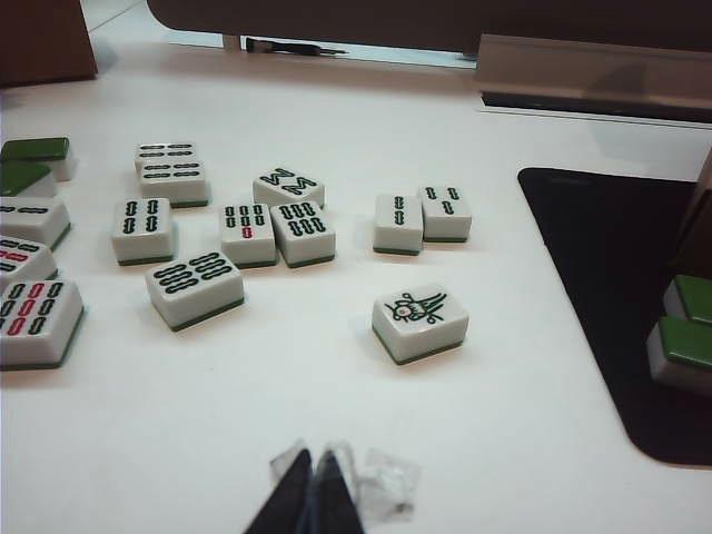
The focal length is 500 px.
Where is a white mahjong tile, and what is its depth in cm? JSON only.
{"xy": [418, 322], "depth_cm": 26.5}
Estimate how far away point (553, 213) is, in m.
0.402
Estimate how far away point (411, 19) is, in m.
0.644
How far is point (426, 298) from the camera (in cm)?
28.0
